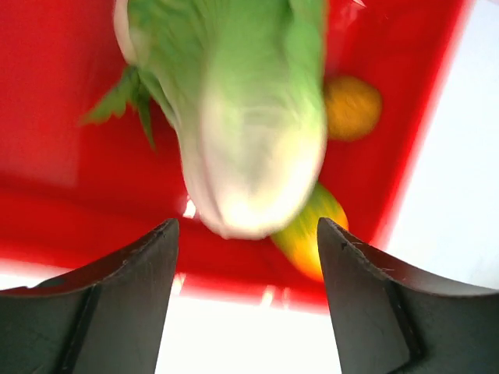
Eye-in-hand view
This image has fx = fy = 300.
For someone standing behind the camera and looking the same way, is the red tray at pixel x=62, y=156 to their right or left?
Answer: left
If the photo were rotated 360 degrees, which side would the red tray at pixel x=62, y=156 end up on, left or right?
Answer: left
